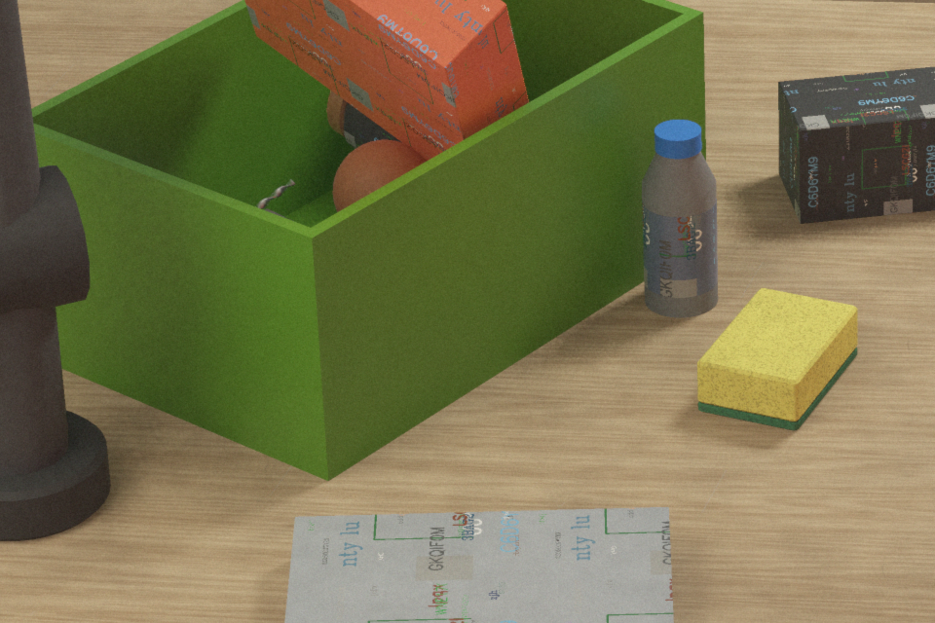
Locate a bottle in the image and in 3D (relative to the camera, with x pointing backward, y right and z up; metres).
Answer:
(679, 224), at (-2.793, 0.136, 0.056)

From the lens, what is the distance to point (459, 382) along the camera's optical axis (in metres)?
2.743

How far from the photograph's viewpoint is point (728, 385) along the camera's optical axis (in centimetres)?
270.2

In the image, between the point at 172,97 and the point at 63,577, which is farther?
the point at 172,97

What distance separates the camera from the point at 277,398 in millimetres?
2669

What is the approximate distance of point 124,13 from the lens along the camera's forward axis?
326.4 cm

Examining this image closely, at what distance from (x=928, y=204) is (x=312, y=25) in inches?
18.27

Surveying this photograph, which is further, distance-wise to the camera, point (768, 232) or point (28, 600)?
point (768, 232)

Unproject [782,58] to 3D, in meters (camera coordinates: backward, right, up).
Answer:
(-3.150, 0.228, 0.183)

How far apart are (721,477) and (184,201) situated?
1.206 ft

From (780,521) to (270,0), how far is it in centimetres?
47.8

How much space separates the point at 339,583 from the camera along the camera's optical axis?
2.519 m

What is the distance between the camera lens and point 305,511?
2.639 metres

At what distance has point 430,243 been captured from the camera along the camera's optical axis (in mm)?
2677

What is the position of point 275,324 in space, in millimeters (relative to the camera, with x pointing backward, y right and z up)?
(-2641, -117, -8)

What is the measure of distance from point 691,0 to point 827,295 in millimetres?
460

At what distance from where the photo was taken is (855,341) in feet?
9.073
